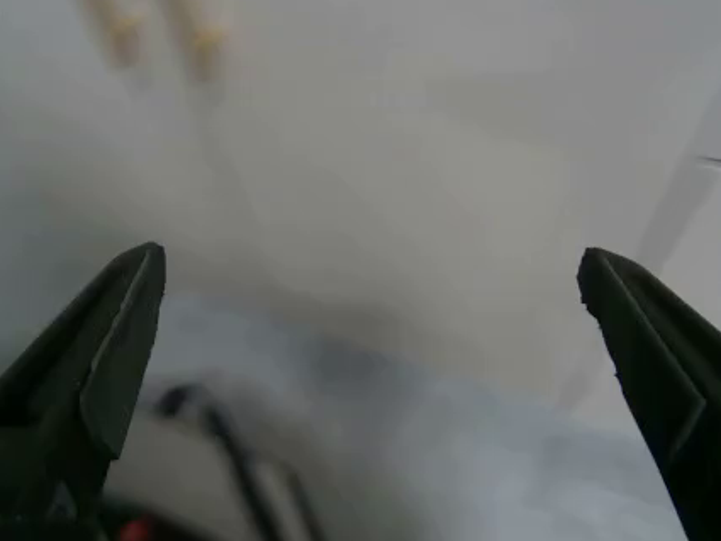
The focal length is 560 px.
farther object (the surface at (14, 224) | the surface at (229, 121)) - The surface at (14, 224).
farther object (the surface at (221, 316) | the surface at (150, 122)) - The surface at (221, 316).
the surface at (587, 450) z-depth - 0.764 meters.
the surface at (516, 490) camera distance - 0.744 meters.
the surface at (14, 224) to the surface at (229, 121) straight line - 0.468 meters.
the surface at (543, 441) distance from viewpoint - 0.776 meters.
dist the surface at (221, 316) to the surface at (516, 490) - 0.531 meters.
